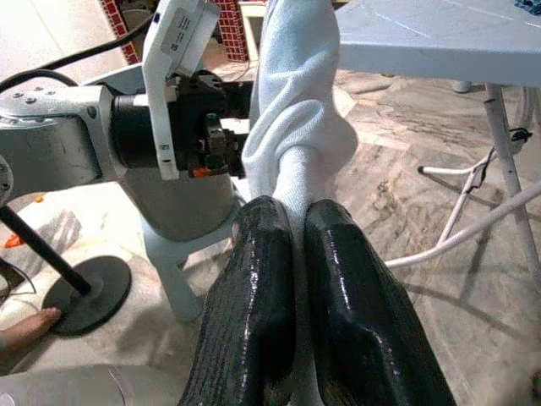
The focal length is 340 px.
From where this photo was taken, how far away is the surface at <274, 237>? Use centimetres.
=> 6.9
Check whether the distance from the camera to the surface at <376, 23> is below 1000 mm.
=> Yes.
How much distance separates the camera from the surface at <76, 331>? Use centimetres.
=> 108.6
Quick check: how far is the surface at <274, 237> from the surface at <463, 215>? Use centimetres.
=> 121.8
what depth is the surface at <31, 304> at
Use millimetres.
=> 1227
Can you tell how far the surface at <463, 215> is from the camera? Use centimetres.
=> 111.1
